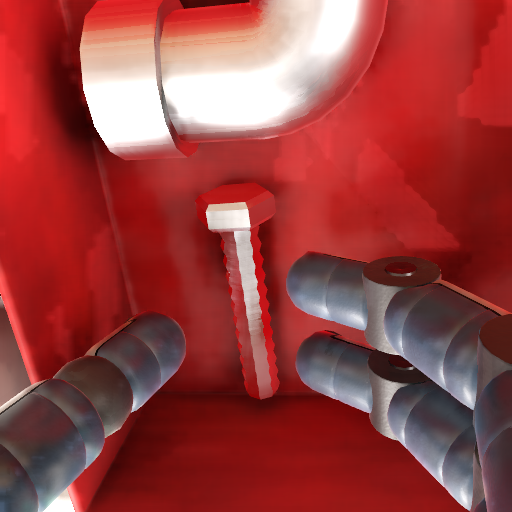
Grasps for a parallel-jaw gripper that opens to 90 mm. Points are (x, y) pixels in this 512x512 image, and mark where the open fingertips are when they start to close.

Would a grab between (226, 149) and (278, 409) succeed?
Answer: No

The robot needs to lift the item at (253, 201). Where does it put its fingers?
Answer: [[196, 293], [310, 293]]

